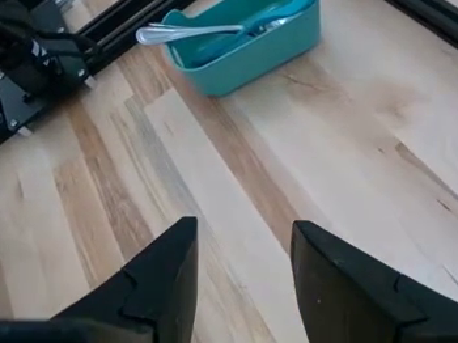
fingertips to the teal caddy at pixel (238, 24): 409 millimetres
